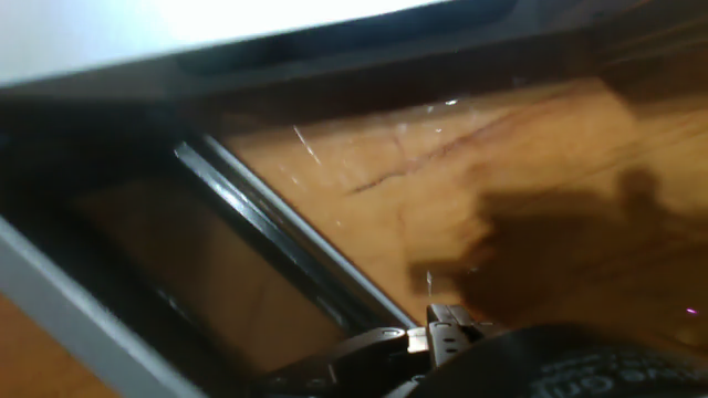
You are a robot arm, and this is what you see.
- camera-to-spot at <591, 192> distance: 432 mm
- viewer distance to the spot at <455, 42>: 388 mm
- distance camera to the spot at <531, 114>: 427 mm
- the spot at <545, 38> depth estimate: 415 mm
- the spot at <493, 275> / the spot at <545, 38> distance: 209 mm
- spatial distance the spot at <591, 192> to the spot at <196, 67>: 346 mm
